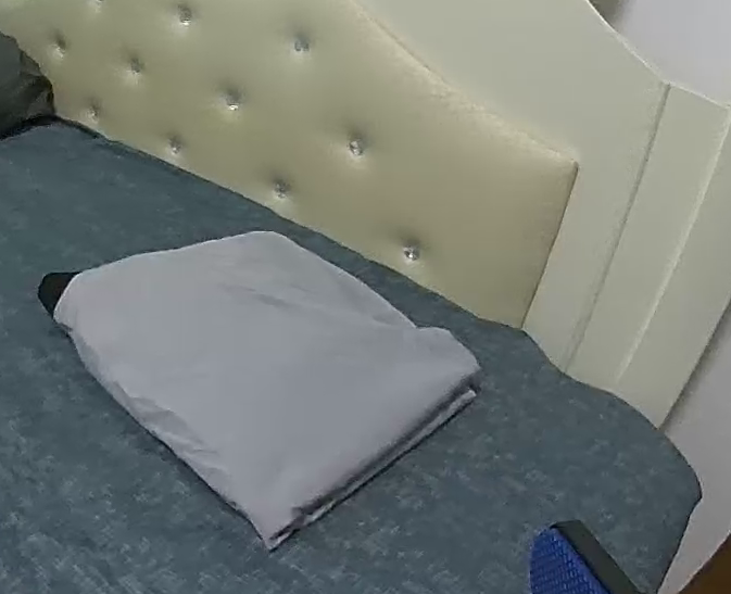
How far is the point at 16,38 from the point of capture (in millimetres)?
1021

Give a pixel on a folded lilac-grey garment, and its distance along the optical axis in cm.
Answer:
[264,374], 56.0 cm

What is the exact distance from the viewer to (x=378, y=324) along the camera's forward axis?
624mm

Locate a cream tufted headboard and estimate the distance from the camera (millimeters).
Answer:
(294, 90), 780 millimeters

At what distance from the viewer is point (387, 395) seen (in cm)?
55.6

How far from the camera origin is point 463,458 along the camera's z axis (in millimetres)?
567

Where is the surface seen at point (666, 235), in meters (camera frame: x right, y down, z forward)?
(0.308, -0.063, 0.629)

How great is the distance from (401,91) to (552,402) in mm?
365

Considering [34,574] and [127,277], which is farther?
[127,277]

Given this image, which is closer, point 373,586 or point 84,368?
point 373,586

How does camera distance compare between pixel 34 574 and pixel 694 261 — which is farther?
pixel 694 261

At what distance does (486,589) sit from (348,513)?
0.409 feet

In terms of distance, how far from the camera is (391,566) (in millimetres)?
470

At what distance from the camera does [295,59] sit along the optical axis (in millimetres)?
765

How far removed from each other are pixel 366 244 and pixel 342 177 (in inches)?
3.38

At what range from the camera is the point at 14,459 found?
484 millimetres

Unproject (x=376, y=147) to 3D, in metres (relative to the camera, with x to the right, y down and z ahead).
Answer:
(0.015, -0.171, 0.752)

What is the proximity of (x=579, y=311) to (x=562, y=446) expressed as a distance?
17.7cm

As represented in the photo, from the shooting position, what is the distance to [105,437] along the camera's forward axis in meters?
0.53
